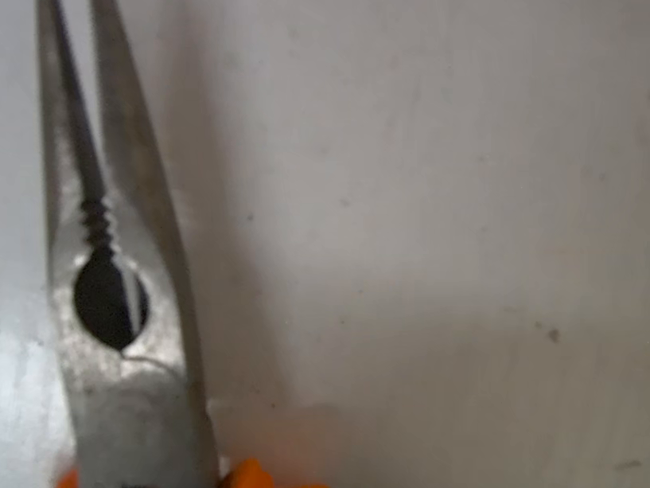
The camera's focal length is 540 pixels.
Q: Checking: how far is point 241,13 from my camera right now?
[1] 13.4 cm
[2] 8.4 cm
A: 2
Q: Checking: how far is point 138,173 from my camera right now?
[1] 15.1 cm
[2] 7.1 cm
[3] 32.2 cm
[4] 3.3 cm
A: 2
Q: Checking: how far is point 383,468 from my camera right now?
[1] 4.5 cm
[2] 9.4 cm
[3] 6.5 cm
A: 2
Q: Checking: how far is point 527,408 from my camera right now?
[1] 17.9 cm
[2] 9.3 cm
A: 2
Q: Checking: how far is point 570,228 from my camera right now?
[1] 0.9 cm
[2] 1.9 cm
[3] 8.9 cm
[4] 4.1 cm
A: 3
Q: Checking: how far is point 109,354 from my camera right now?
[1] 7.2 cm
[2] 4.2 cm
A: 1
